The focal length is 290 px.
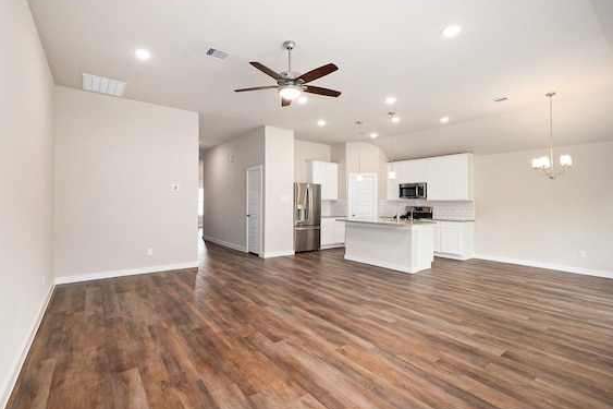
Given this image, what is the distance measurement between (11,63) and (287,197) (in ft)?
18.1

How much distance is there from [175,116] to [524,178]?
7451 mm

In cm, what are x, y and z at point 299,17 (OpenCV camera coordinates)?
(-7, -178, 281)

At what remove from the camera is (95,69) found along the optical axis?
3823mm

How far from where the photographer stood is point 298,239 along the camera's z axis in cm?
760

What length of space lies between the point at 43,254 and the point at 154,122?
2819mm

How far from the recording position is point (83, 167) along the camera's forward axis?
4.57 meters

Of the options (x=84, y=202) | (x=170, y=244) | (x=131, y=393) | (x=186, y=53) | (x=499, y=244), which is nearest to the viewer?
(x=131, y=393)

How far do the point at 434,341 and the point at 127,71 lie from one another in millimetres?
4921

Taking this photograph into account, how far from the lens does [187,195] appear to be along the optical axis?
18.4 ft

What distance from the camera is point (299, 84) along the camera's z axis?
3.32 metres

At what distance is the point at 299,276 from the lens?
5.25 metres

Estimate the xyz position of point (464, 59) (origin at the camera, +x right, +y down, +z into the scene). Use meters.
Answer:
(1.91, -1.76, 3.68)

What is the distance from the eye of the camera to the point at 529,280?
17.7 feet

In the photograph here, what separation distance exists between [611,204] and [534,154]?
1555 millimetres

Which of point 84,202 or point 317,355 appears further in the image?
point 84,202

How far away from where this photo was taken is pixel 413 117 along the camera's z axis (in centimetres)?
615

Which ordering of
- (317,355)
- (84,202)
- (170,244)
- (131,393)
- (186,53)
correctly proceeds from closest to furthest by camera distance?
(131,393) < (317,355) < (186,53) < (84,202) < (170,244)

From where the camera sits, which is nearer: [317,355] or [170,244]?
[317,355]

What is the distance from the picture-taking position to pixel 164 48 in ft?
10.9

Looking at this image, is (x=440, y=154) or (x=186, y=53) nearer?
(x=186, y=53)

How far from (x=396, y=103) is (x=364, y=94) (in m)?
0.78

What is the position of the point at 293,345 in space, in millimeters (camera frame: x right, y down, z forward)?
(-130, 1307, 2751)
